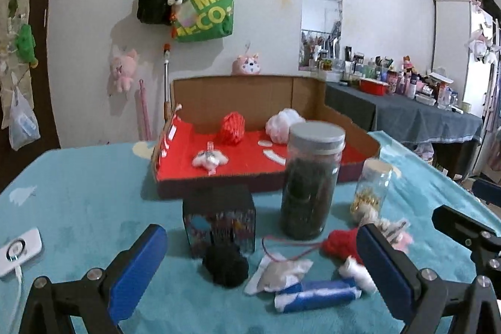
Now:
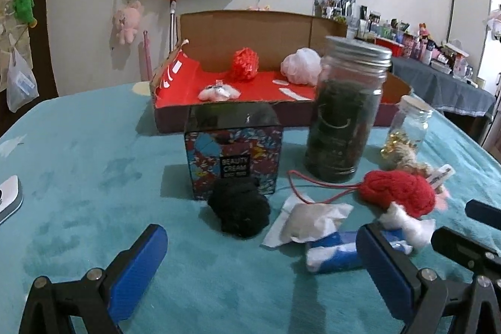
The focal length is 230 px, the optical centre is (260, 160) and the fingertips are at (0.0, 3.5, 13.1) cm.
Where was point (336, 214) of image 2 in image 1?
[297, 270]
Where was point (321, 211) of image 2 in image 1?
[286, 268]
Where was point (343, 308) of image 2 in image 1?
out of view
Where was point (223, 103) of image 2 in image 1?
[213, 176]
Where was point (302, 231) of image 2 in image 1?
[271, 283]
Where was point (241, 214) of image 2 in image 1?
[227, 272]
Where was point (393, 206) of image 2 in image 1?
[348, 260]
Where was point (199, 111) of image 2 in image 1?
[192, 198]
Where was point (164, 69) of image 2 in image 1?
[161, 139]
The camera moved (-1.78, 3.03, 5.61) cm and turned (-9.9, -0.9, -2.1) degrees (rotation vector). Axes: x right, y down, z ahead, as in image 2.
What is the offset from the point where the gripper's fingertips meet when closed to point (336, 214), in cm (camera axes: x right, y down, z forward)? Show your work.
In image 1: (297, 270)
Lens distortion: noticeable, but triangulation still works here
With the camera's turn undone = (297, 270) rotated by (9.9, 0.9, 2.1) degrees = (295, 226)
Disparity in x = 295 - 336 = -41 px
Pixels from centre = 295 - 260 = 35 px
Depth = (focal length · move right - pixels from centre · move ahead) / disparity = (230 · (-1.78) - 35 · 5.61) / (-41) = (-409.4 - 196.35) / (-41) = -605.75 / (-41) = 14.8 cm
Right of the camera ≈ 5.1 cm
Down from the camera ≈ 3.7 cm
From the fingertips = (right, down, depth) - fingertips = (5.1, 3.7, 14.8) - (0.0, 3.5, 13.1) = (5.1, 0.2, 1.7) cm
Between the fingers? no
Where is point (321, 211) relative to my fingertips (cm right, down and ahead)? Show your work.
In image 1: (286, 268)
Lens distortion: small
With the camera's turn undone = (286, 268) rotated by (9.9, 0.9, 2.1) degrees = (285, 224)
Disparity in x = 285 - 321 = -36 px
Pixels from centre = 285 - 260 = 25 px
Depth = (focal length · move right - pixels from centre · move ahead) / disparity = (230 · (-1.78) - 25 · 5.61) / (-36) = (-409.4 - 140.25) / (-36) = -549.65 / (-36) = 15.3 cm
Right of the camera ≈ 4.2 cm
Down from the camera ≈ 3.6 cm
From the fingertips = (right, down, depth) - fingertips = (4.2, 3.6, 15.3) - (0.0, 3.5, 13.1) = (4.2, 0.1, 2.2) cm
Between the fingers? no
